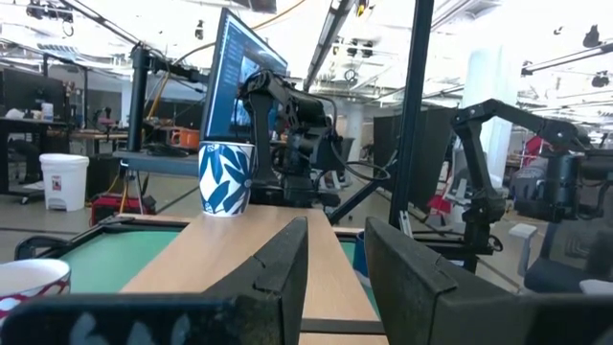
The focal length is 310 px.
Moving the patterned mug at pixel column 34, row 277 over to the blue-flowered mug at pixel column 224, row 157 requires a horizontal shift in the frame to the right.
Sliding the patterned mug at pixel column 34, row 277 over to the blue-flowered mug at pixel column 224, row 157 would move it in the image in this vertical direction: up.
